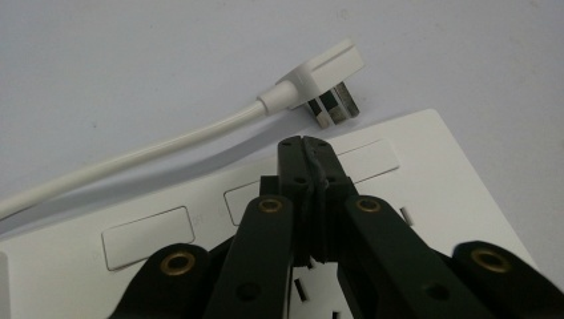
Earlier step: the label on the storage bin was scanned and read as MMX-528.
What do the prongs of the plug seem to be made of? The prongs seem to be made of shiny metal.
Estimate how far the white power strip at column 426, row 180 lies from the surface at column 36, row 294 in the physical scene. (Unit: cm) Tell me briefly. It's about 14.6 cm.
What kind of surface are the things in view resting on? A plain, pale grey surface
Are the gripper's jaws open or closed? The gripper's jaws look closed, with their tips together.
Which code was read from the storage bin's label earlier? MMX-528
